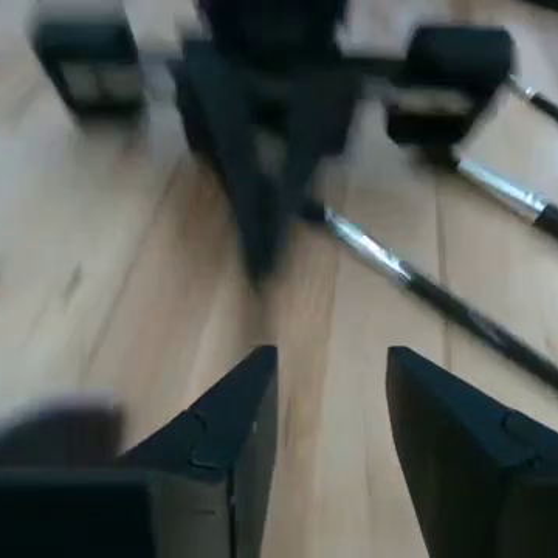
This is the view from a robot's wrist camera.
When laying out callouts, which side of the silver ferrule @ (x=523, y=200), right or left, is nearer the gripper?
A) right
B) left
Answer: B)
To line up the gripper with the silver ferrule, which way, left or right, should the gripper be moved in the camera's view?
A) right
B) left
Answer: A)
